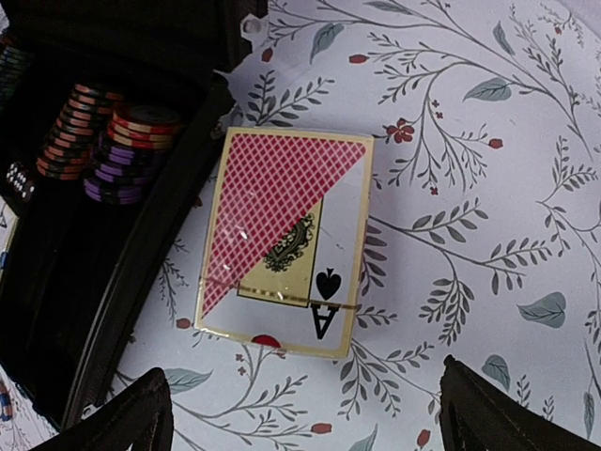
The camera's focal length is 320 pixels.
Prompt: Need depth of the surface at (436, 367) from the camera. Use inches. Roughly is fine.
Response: 5 inches.

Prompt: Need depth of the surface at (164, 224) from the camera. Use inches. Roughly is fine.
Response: 5 inches.

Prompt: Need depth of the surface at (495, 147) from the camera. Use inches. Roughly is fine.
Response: 5 inches.

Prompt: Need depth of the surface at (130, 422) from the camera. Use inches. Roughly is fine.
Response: 3 inches.

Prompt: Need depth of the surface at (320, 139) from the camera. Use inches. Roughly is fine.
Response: 5 inches.

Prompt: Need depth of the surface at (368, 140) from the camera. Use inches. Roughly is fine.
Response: 5 inches.

